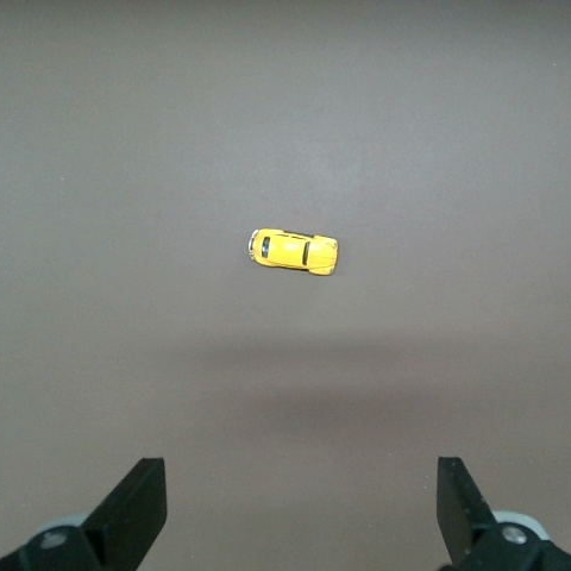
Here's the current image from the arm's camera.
<question>Give me the depth of the yellow beetle car.</question>
<answer>Around 562mm</answer>
<question>In the end effector frame, what up/down move lines me up with the yellow beetle car?</question>
<answer>Up 77mm</answer>
<question>How far should you strafe to line up with the yellow beetle car?</question>
<answer>Left 58mm</answer>
